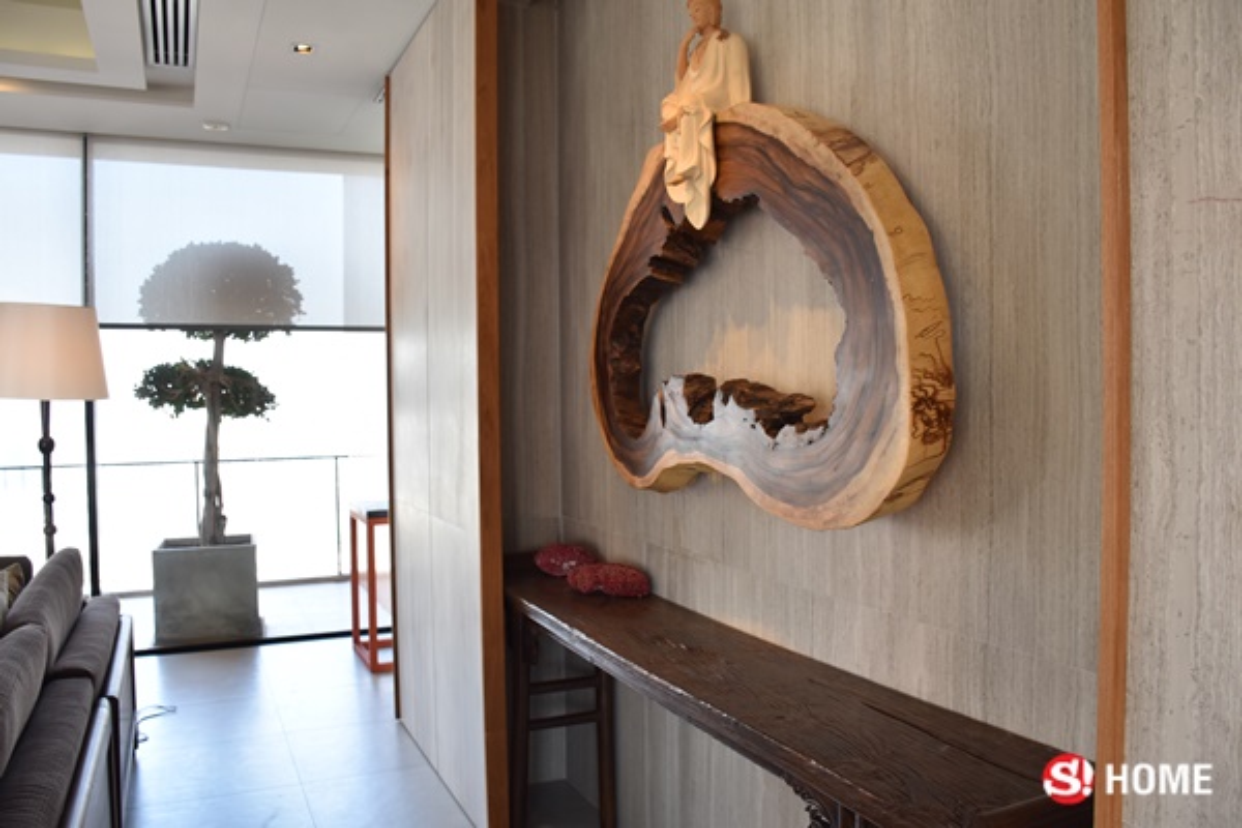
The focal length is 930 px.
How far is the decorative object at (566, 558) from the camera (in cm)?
323.0
